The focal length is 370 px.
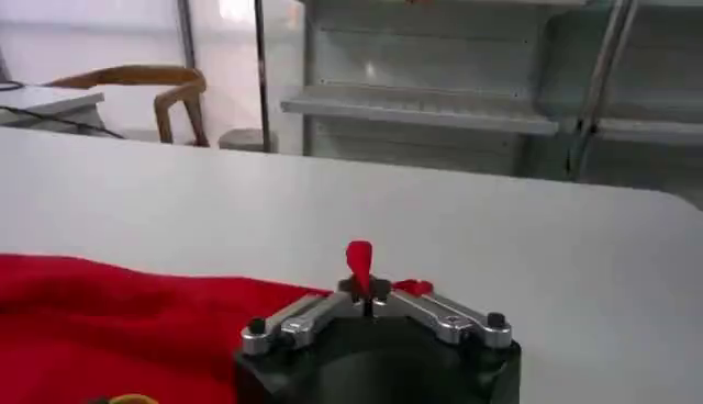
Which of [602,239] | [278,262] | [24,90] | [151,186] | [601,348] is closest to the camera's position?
[601,348]

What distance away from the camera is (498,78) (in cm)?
141.4

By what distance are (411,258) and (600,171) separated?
107.9 centimetres

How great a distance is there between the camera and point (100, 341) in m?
0.229

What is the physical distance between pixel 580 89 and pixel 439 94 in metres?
0.498

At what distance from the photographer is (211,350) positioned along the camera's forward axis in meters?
0.220

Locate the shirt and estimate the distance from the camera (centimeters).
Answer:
(132, 323), 23.7 centimeters

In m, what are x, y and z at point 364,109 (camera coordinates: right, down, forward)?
(0.028, -0.331, 1.210)

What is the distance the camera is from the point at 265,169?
1.686 ft

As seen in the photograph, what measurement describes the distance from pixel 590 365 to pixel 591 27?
1166mm

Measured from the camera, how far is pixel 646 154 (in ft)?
3.582

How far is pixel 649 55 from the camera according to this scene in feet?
3.177

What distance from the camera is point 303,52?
57.49 inches

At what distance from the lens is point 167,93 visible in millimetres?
1367

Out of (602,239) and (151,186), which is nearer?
(602,239)

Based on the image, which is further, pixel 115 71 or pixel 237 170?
pixel 115 71

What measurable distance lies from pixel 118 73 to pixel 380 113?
1306 millimetres

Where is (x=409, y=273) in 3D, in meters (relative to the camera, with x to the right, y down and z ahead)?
(0.046, 0.056, 0.312)
